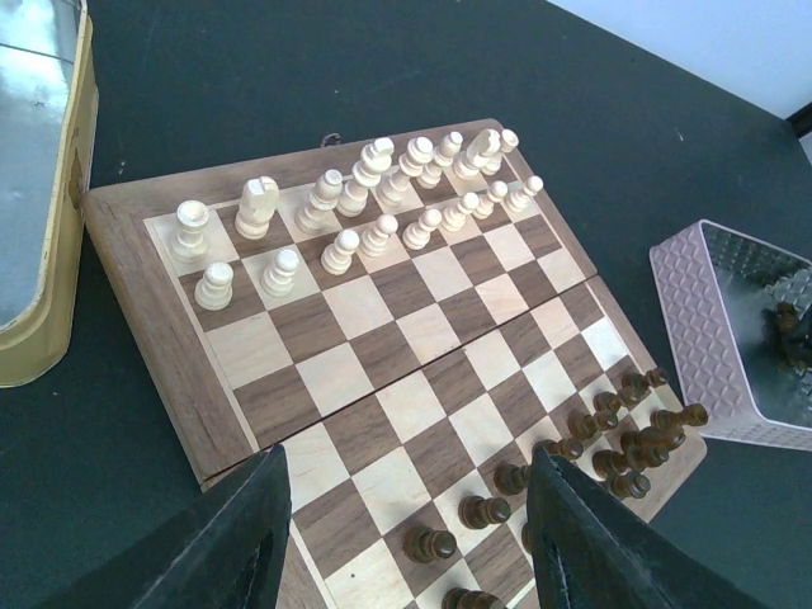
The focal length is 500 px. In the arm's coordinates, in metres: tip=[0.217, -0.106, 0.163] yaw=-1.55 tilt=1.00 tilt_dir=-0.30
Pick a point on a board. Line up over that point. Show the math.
Board: at (390, 463)
Going straight down, the gripper lands at: (256, 526)
Error right in the image ≈ 0.055 m
Error up in the image ≈ 0.029 m
Image right, in the arm's axes = (cos(yaw), sin(yaw)) = (cos(-1.55), sin(-1.55)) = (0.021, -1.000)
Image up, in the arm's axes = (-sin(yaw), cos(yaw)) = (1.000, 0.021)
Move = error right × image right + error up × image up = 0.055 × (0.021, -1.000) + 0.029 × (1.000, 0.021) = (0.030, -0.054) m
Target = tip + move = (0.217, -0.106) + (0.030, -0.054) = (0.247, -0.160) m
Length of the move = √(0.030² + (-0.054)²) = 0.062 m
Lined up to begin with (within 0.02 m)? 0.062 ≥ 0.02, so no
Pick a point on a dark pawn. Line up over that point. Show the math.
Dark pawn: at (426, 544)
Going straight down, the gripper lands at: (256, 526)
Error right in the image ≈ 0.065 m
Error up in the image ≈ -0.006 m
Image right, in the arm's axes = (cos(yaw), sin(yaw)) = (cos(-1.55), sin(-1.55)) = (0.021, -1.000)
Image up, in the arm's axes = (-sin(yaw), cos(yaw)) = (1.000, 0.021)
Move = error right × image right + error up × image up = 0.065 × (0.021, -1.000) + (-0.006) × (1.000, 0.021) = (-0.005, -0.065) m
Target = tip + move = (0.217, -0.106) + (-0.005, -0.065) = (0.212, -0.171) m
Length of the move = √((-0.005)² + (-0.065)²) = 0.065 m
Lined up to begin with (within 0.02 m)? 0.065 ≥ 0.02, so no
